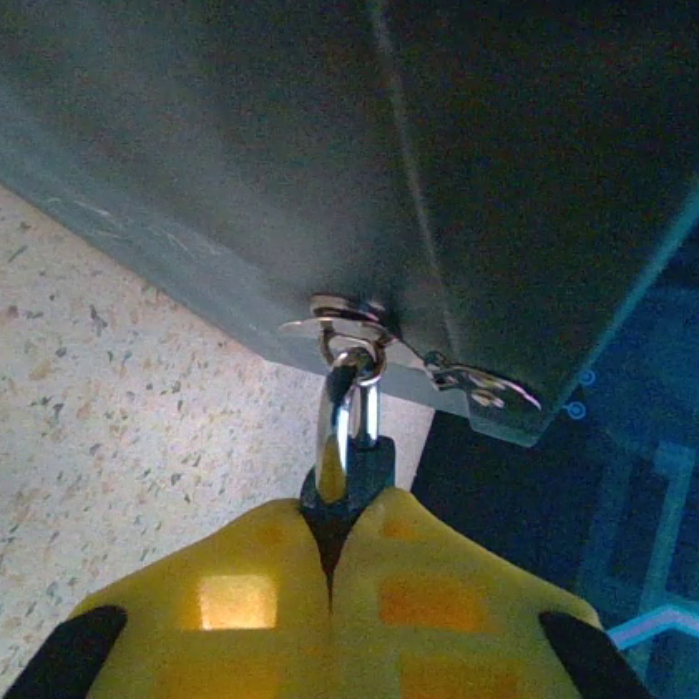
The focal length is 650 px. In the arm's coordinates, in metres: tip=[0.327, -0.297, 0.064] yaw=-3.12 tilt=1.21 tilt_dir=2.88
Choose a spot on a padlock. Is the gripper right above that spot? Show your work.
Padlock: at (346, 475)
Spot straight below the gripper: (43, 427)
Gap right in the picture ≈ 0.007 m
Gap up in the picture ≈ 0.006 m, after correcting for the viewing angle (in raw pixels, the point is below the landing spot)
Picture right, in the arm's axes = (cos(yaw), sin(yaw)) = (cos(-3.12), sin(-3.12)) = (-1.000, -0.022)
Picture up, in the arm's axes = (-sin(yaw), cos(yaw)) = (0.022, -1.000)
Move = gap right * picture right + gap up * picture up = 0.007 * (-1.000, -0.022) + 0.006 * (0.022, -1.000) = (-0.007, -0.006) m
New position = tip + move = (0.327, -0.297) + (-0.007, -0.006) = (0.320, -0.303) m
Length of the move = sqrt((-0.007)^2 + (-0.006)^2) = 0.009 m
Lined up (within 0.02 m)? 0.009 < 0.02, so yes
